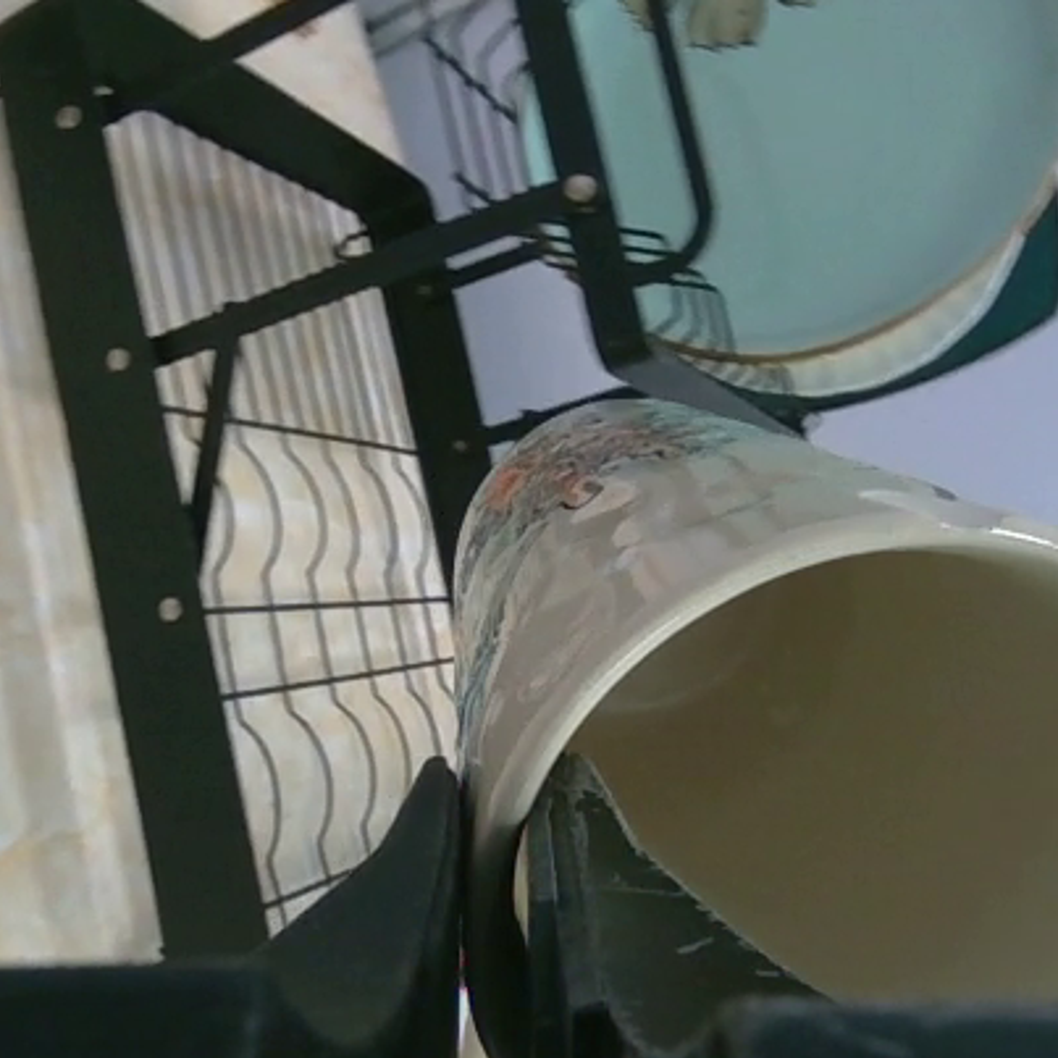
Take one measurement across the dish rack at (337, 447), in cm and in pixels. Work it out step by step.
Real span: about 24.5 cm
Opposite edges: (80, 490), (726, 335)
Apparent span = sqrt((726 - 80)^2 + (490 - 335)^2) = 664 px
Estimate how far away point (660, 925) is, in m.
0.088
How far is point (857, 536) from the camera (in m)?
0.115
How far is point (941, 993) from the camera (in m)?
0.162
